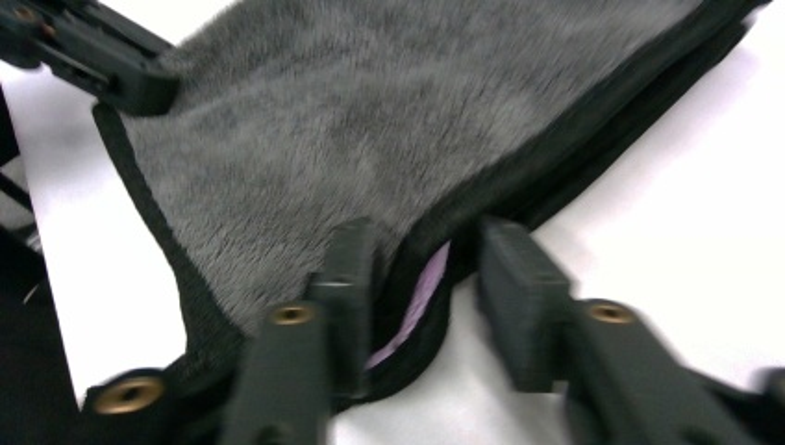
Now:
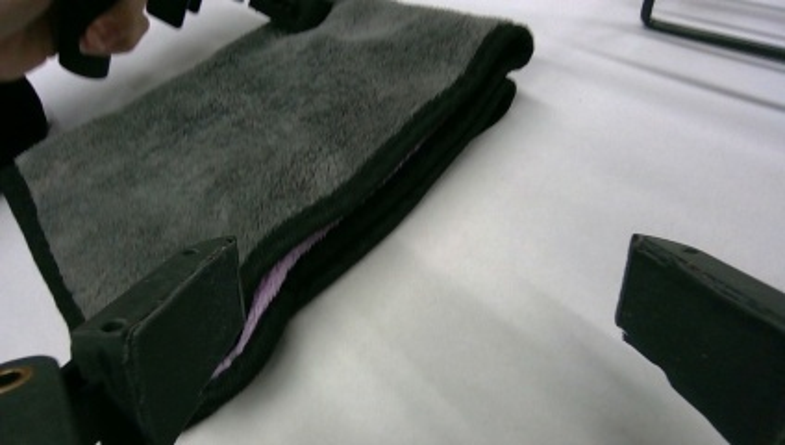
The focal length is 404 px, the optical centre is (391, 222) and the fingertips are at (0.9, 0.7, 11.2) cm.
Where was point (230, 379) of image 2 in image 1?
[386, 372]
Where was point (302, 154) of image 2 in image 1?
[476, 91]
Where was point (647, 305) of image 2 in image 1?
out of view
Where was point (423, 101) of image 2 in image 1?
[645, 33]
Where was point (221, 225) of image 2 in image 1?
[364, 178]
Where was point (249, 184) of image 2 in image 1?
[403, 127]
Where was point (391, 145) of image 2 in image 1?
[605, 86]
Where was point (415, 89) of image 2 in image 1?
[623, 21]
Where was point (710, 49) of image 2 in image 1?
out of view
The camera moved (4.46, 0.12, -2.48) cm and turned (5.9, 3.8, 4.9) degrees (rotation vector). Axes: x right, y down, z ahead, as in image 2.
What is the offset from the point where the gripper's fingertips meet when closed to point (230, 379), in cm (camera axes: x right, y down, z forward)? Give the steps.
Same point in image 1: (386, 372)
Lens distortion: small
Corrected for the turn = (386, 372) rotated by (-5.9, -3.8, -4.9) degrees = (374, 423)
Shift in x = 374 - 230 = 144 px
Pixels from centre = 374 - 391 = -17 px
Depth = (focal length × move right - pixels from centre × move ahead) / shift = (404 × 4.46 - (-17) × (-2.48)) / 144 = (1801.84 - 42.16) / 144 = 1759.68 / 144 = 12.2 cm
Right of the camera = (x - centre x) × depth / focal length = (230 - 391) × 12.2 / 404 = -4.9 cm
Down from the camera = (y - centre y) × depth / focal length = (379 - 222) × 12.2 / 404 = 4.7 cm
From the fingertips = (right, down, depth) - fingertips = (-4.9, 4.7, 12.2) - (0.9, 0.7, 11.2) = (-5.8, 4.0, 1.0) cm
Is that point where the fingertips would close? no
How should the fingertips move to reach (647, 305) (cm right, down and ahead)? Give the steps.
Same point in image 1: out of view, so can't triangulate
Estimated depth ≈ 8.0 cm
Right of the camera = (x - centre x) × depth / focal length = (647 - 391) × 8.0 / 404 = 5.1 cm
Down from the camera = (y - centre y) × depth / focal length = (305 - 222) × 8.0 / 404 = 1.6 cm
From the fingertips = (right, down, depth) - fingertips = (5.1, 1.6, 8.0) - (0.9, 0.7, 11.2) = (4.2, 0.9, -3.2) cm
Is that point where the fingertips would close? maybe
